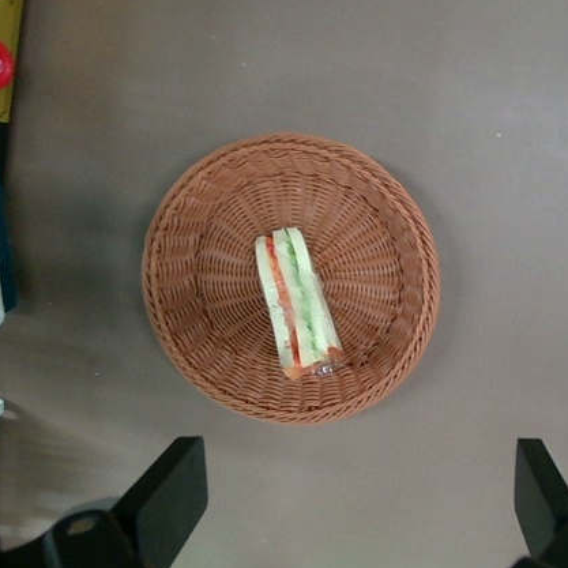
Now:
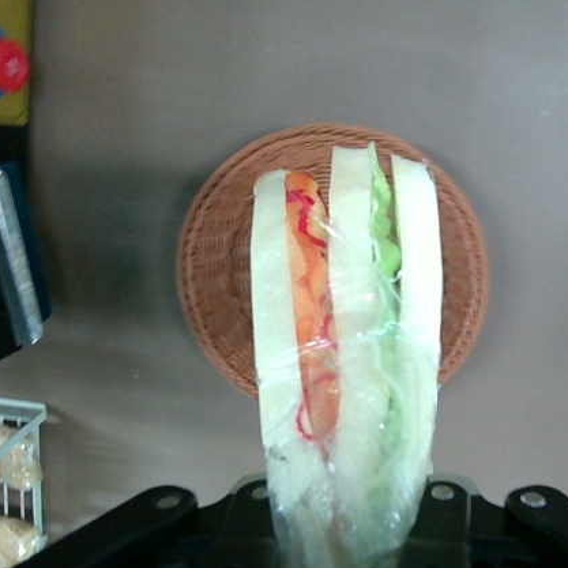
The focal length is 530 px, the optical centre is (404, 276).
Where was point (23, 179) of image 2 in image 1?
[1, 175]
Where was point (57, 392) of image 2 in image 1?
[16, 388]
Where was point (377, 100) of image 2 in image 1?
[342, 116]
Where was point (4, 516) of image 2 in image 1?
out of view
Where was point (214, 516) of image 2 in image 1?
on the gripper
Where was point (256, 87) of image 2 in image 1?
[229, 99]
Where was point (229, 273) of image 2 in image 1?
[194, 274]
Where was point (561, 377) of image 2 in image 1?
[513, 390]
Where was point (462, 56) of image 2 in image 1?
[422, 79]
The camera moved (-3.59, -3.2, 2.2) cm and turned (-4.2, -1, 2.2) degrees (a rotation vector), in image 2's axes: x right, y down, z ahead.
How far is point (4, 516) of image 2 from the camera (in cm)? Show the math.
Same point in image 1: out of view, so can't triangulate
Depth by eye ~ 61.6 cm
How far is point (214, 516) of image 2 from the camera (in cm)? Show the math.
Same point in image 1: it moves with the camera, so can't triangulate
Depth by eye ~ 11.1 cm
